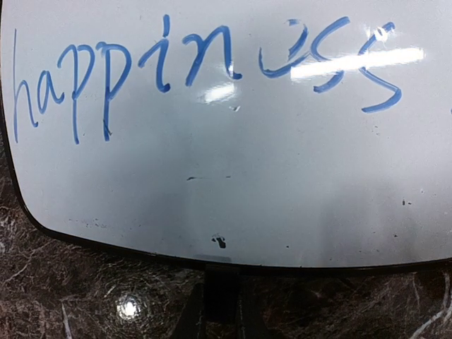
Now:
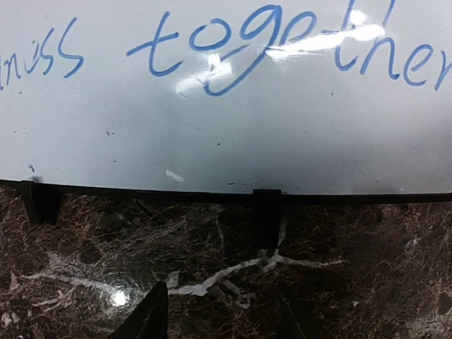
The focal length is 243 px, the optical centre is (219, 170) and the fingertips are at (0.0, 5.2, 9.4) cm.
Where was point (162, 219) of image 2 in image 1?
[366, 291]
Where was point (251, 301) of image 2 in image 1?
out of view
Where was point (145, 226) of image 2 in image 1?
[349, 301]
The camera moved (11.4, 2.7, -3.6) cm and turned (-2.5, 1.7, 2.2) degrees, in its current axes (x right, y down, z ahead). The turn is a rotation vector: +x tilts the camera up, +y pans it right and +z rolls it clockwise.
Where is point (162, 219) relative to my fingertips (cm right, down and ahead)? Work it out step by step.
In image 1: (366, 291)
Lens distortion: too large to triangulate
Depth ≈ 14.4 cm
Right of the camera ≈ -3.5 cm
Down from the camera ≈ 3.0 cm
Offset = (right, down, depth) - fingertips = (-3.5, 3.0, 14.4) - (0.0, 5.2, 9.4) = (-3.5, -2.2, 5.0) cm
Would closing now pinch that exact spot? no
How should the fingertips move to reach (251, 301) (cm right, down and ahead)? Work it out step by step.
In image 1: out of view, so can't triangulate
Depth ≈ 12.0 cm
Right of the camera ≈ 1.7 cm
Down from the camera ≈ 7.2 cm
Offset = (right, down, depth) - fingertips = (1.7, 7.2, 12.0) - (0.0, 5.2, 9.4) = (1.7, 2.0, 2.6) cm
Would closing now pinch that exact spot? no
